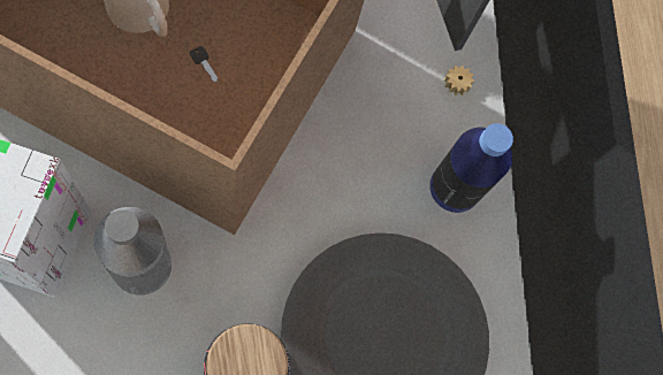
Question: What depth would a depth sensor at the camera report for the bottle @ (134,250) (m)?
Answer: 0.743 m

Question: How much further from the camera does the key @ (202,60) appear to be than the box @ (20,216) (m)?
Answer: 0.246 m

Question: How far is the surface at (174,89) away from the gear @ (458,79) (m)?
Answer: 0.340 m

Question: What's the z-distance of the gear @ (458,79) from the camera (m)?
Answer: 0.980 m

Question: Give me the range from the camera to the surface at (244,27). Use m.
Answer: 0.980 m

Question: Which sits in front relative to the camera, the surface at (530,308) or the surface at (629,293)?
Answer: the surface at (629,293)

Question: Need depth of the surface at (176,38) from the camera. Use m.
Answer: 0.965 m

